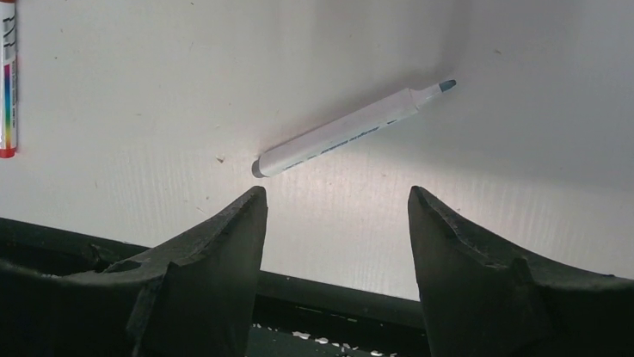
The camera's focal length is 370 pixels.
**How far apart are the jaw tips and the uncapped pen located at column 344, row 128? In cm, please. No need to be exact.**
roughly 4 cm

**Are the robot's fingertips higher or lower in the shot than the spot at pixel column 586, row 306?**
higher

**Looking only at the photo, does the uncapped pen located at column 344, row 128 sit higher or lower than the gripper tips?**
higher

